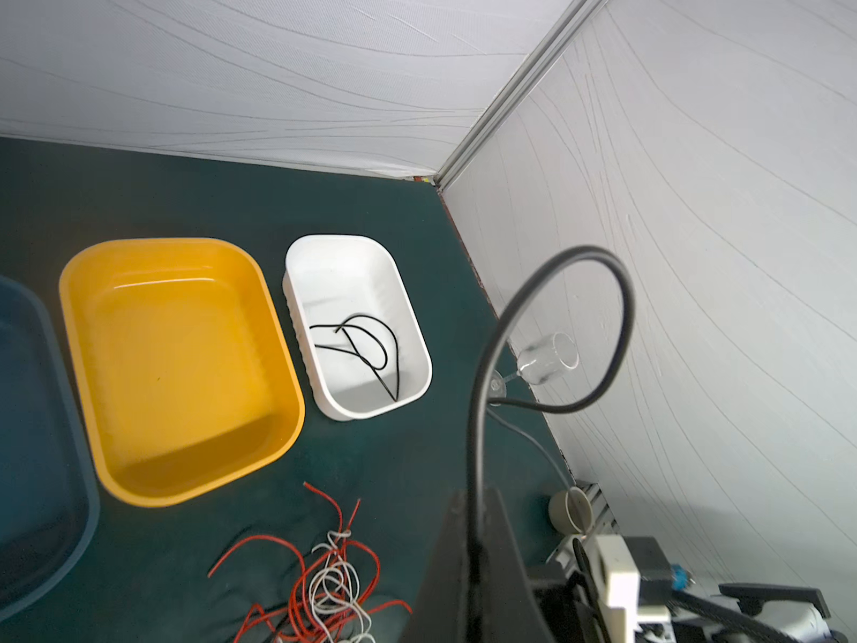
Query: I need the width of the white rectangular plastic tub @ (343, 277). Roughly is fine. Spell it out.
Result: seventeen centimetres
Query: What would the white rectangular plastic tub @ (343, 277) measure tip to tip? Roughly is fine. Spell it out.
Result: twenty-five centimetres
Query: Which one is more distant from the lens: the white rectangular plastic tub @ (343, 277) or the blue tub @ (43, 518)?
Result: the white rectangular plastic tub
